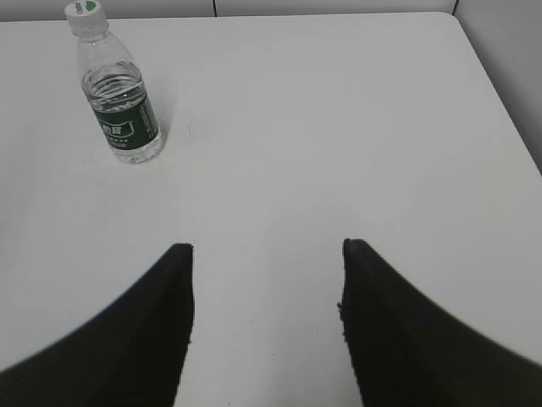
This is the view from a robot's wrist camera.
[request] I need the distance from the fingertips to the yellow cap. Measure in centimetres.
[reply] No yellow cap in view, so I can't say.
